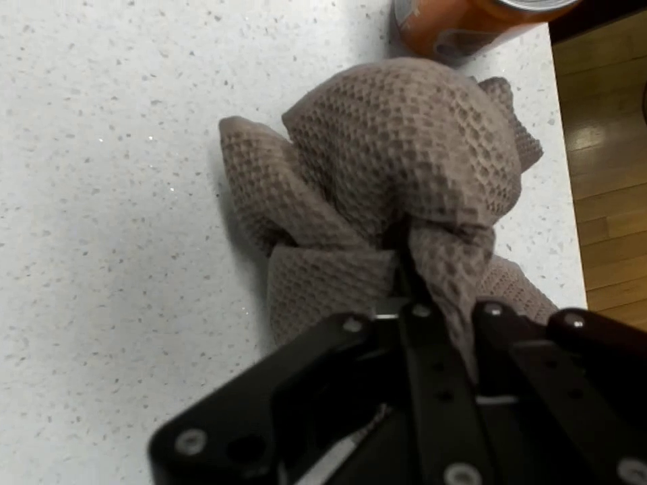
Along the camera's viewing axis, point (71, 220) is 0.262 m out.
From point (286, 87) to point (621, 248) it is 1.146 m.
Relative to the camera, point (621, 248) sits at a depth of 1.142 m.
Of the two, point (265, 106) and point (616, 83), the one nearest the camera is point (265, 106).
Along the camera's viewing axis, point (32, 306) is 0.269 m out.
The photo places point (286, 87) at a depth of 0.256 m.
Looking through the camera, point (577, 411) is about 0.083 m away.
